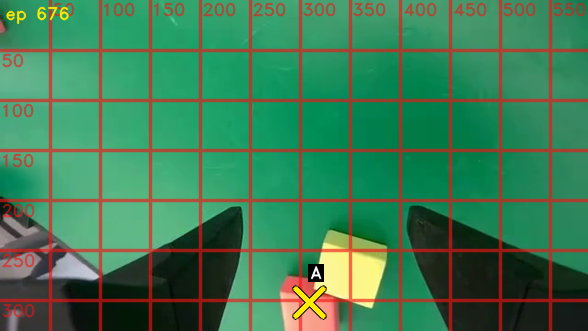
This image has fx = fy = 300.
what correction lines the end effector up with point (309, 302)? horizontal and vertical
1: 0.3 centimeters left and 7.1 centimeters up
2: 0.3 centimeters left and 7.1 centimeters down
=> 2
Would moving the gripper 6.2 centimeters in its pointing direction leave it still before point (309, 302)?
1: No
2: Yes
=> 1
